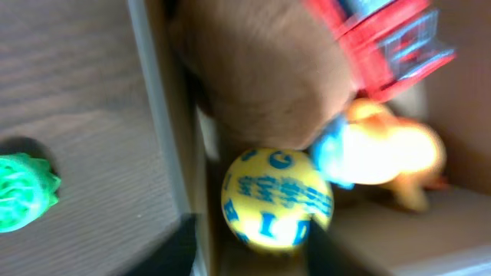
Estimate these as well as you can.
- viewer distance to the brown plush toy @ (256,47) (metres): 0.107
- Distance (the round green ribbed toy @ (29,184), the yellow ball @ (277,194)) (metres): 0.166
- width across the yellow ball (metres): 0.059
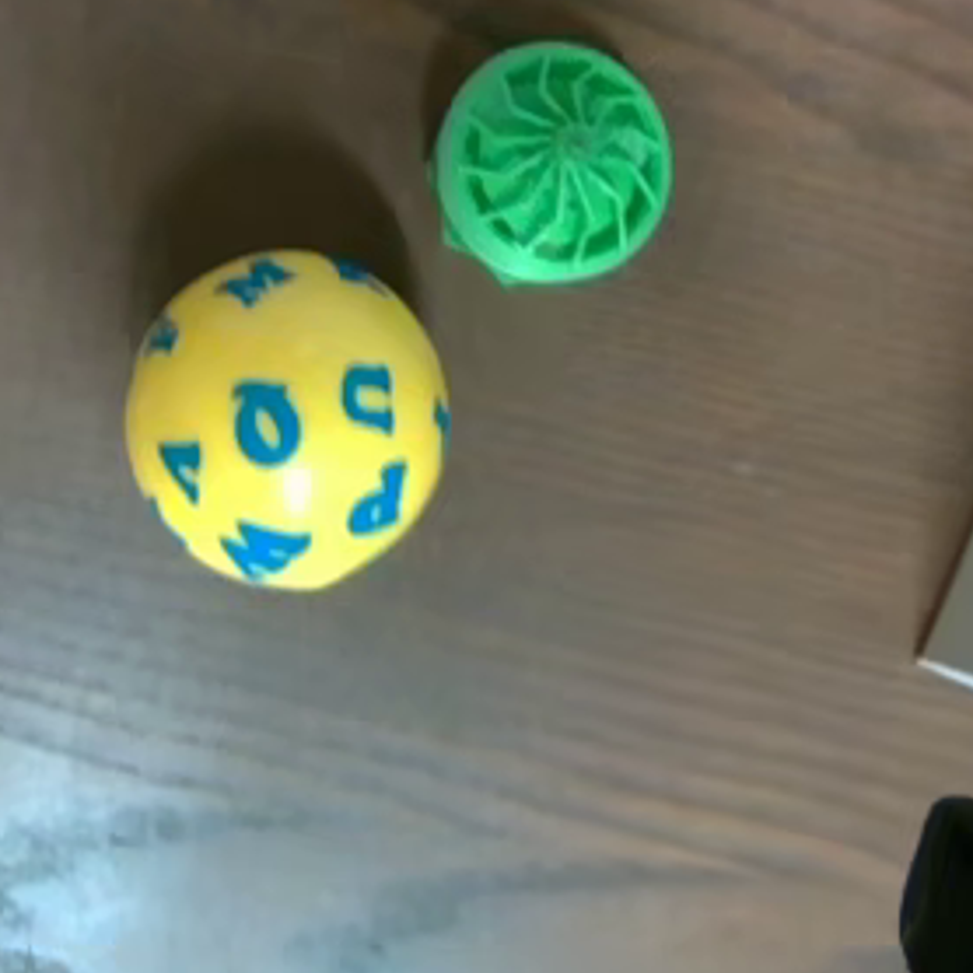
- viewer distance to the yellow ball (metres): 0.200
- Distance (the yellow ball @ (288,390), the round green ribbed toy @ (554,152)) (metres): 0.084
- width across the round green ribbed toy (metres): 0.051
